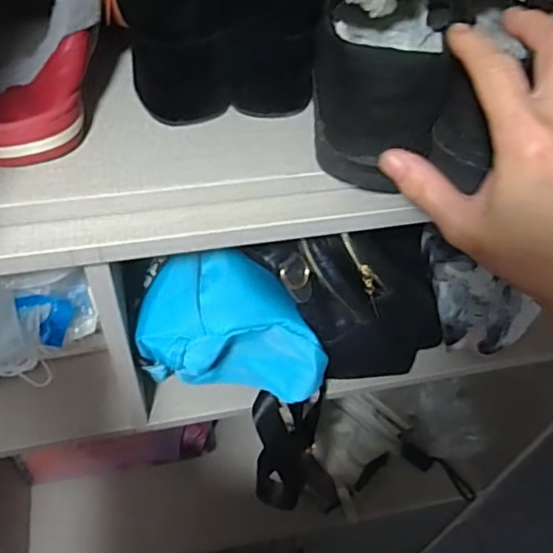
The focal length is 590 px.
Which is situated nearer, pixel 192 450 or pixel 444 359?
pixel 444 359

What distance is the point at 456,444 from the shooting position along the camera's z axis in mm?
986

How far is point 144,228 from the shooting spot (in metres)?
0.371

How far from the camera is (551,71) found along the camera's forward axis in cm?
28.4

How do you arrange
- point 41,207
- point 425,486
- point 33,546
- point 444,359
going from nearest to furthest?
point 41,207 → point 444,359 → point 33,546 → point 425,486

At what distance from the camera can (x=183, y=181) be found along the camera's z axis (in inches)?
14.61

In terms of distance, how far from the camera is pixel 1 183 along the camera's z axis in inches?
14.17

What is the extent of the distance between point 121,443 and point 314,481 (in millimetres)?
343

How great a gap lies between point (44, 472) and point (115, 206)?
2.526 ft

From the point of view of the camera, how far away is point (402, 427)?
1.044 meters

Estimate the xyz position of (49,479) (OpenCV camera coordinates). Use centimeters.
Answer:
(-37.7, 33.8, 97.4)

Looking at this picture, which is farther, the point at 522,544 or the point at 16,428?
the point at 522,544

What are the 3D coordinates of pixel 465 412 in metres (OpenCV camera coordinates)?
(0.326, 0.235, 1.011)

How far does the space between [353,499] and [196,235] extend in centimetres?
79.0

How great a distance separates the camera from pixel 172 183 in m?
0.370

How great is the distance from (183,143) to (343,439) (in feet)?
2.535

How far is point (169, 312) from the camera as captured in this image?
0.500 meters

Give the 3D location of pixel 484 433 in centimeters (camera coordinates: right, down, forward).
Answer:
(34.4, 25.9, 97.0)

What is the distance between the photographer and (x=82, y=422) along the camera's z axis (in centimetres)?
60.8

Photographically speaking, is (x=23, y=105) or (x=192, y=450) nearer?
(x=23, y=105)

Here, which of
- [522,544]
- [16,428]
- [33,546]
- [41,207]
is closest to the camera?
[41,207]

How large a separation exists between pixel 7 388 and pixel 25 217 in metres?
0.324

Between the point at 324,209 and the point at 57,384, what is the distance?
0.382 meters
